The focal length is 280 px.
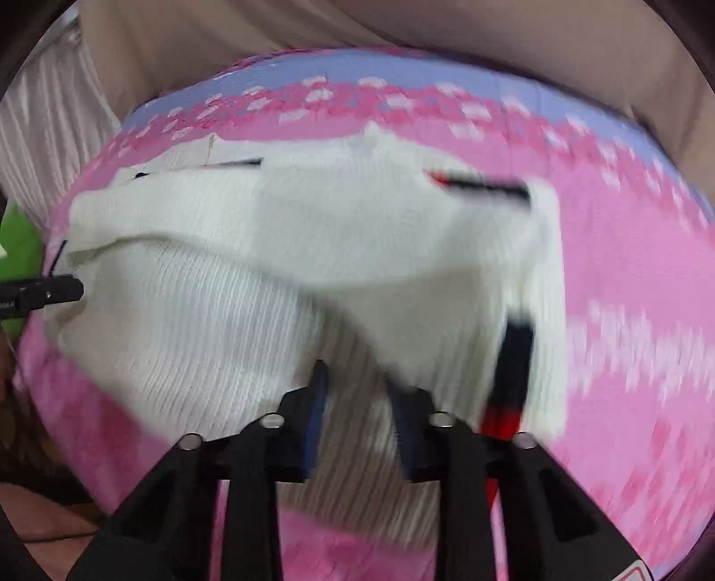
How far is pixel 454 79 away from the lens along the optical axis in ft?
0.968

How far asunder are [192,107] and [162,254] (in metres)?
0.463

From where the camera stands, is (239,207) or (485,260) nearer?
(485,260)

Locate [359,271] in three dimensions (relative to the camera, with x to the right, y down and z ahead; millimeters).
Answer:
(1, -16, 142)

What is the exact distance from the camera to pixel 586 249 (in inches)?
6.83

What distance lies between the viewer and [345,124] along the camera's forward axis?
26.4 cm

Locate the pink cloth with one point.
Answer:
(648, 268)

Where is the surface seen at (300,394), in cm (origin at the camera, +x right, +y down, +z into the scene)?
(-2.1, 3.4, 9.5)

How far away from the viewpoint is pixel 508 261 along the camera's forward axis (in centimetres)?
12.8

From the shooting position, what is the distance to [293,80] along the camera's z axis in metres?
0.342

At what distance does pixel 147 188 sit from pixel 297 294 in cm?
19.4

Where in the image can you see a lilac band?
[402,71]

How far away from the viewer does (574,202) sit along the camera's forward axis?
0.634ft

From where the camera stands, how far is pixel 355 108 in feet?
0.914

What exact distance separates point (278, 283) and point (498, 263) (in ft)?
0.385

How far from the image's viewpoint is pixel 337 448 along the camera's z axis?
116 millimetres

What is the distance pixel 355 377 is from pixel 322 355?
0.019m

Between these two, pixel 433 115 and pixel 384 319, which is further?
pixel 433 115

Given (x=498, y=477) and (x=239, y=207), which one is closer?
(x=498, y=477)
